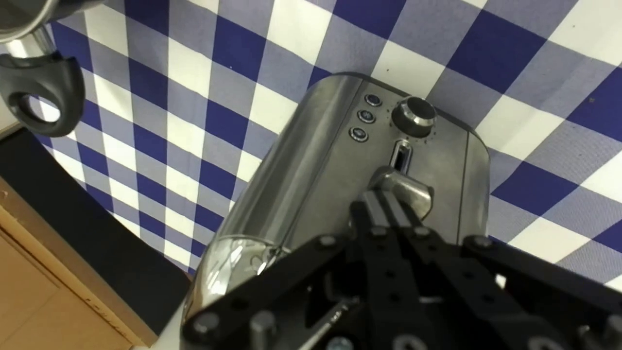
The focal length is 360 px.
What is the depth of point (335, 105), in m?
0.229
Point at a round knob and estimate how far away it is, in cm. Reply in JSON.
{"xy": [415, 116], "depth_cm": 22.3}
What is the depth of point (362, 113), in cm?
22.8
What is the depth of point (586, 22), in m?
0.206
